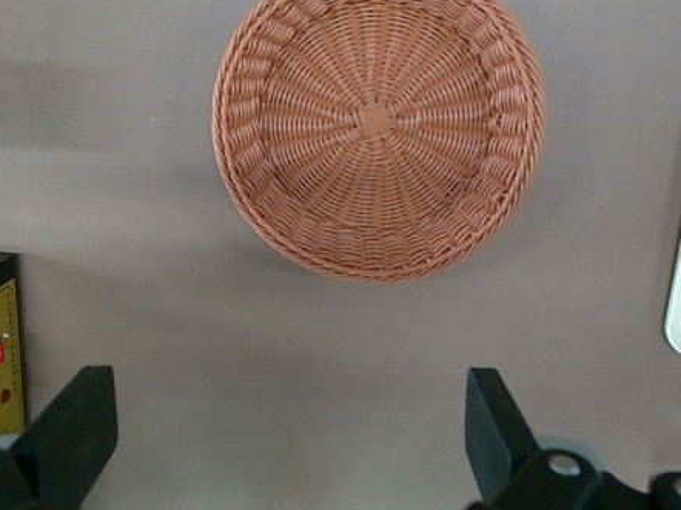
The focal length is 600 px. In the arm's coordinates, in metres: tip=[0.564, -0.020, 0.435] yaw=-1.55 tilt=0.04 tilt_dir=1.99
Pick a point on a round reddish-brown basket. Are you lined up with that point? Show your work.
Round reddish-brown basket: pixel (378, 100)
Spot straight below the gripper: (342, 159)
Offset right in the picture ≈ 0.035 m
Offset up in the picture ≈ 0.055 m
Picture right, in the arm's axes = (cos(yaw), sin(yaw)) = (cos(-1.55), sin(-1.55)) = (0.021, -1.000)
Picture up, in the arm's axes = (-sin(yaw), cos(yaw)) = (1.000, 0.021)
Move = offset right × picture right + offset up × picture up = 0.035 × (0.021, -1.000) + 0.055 × (1.000, 0.021) = (0.056, -0.034) m
New position = tip + move = (0.564, -0.020) + (0.056, -0.034) = (0.620, -0.054) m
Distance to move = √(0.056² + (-0.034)²) = 0.066 m
Lined up (within 0.02 m)? 0.066 ≥ 0.02, so no
